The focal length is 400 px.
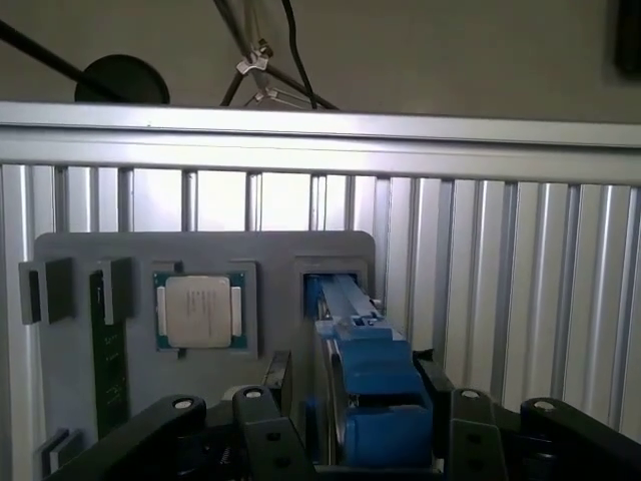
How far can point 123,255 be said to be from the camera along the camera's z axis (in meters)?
0.234

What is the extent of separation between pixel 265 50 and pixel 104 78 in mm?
551

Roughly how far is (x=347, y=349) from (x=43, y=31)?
1316 mm

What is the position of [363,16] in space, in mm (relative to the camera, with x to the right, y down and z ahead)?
(113, -598, 1025)

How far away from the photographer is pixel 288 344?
241 mm

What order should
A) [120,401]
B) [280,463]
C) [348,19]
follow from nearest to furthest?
[280,463], [120,401], [348,19]

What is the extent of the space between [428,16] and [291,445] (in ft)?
3.868

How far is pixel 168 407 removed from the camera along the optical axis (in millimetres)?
104

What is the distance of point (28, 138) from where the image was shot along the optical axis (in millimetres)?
240

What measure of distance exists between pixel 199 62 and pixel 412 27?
564 millimetres

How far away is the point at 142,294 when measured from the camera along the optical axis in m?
0.236

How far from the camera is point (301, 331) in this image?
0.790 ft

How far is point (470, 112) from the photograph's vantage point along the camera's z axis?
1043 mm

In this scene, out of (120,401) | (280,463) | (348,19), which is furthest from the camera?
(348,19)

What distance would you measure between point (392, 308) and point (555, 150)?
0.143 metres

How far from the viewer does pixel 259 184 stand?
0.803 ft

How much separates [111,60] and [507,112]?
3.401ft

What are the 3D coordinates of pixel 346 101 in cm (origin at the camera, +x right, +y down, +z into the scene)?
(6.9, -37.8, 103.6)

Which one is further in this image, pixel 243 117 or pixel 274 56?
pixel 274 56

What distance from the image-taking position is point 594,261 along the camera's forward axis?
0.824 ft

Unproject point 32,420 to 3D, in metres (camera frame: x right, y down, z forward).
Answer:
(-0.183, 0.111, 0.250)

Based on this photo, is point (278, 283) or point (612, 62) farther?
point (612, 62)

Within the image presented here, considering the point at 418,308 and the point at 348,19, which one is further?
the point at 348,19
